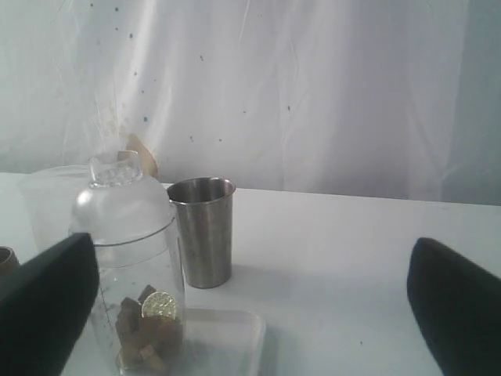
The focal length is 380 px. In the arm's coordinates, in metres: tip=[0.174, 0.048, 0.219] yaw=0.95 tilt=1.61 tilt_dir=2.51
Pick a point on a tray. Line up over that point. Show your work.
Tray: pixel (223, 342)
Where the gripper would land: below the image
Error right in the image ≈ -0.045 m
Error up in the image ≈ 0.231 m
Image right, in the arm's axes = (cos(yaw), sin(yaw)) = (cos(0.95), sin(0.95)) = (0.582, 0.813)
Image up, in the arm's axes = (-sin(yaw), cos(yaw)) = (-0.813, 0.582)
Move = error right * image right + error up * image up = -0.045 * (0.582, 0.813) + 0.231 * (-0.813, 0.582) = (-0.214, 0.098) m
New position = tip + move = (0.174, 0.048) + (-0.214, 0.098) = (-0.040, 0.146) m
Distance to move = sqrt((-0.214)^2 + 0.098^2) = 0.235 m
Lined up already (within 0.02 m)? 0.235 >= 0.02, so no
